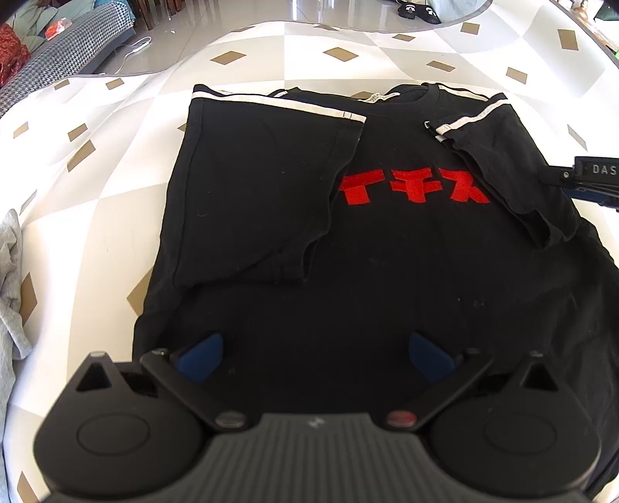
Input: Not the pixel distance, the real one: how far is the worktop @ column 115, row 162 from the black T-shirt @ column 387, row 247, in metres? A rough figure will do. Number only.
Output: 0.27
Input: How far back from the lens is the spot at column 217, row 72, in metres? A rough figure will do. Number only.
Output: 0.32
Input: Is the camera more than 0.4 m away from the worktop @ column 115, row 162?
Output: no
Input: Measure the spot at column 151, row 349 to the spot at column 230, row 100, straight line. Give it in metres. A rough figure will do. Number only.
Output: 0.20
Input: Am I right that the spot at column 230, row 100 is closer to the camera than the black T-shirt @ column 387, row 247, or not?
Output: no
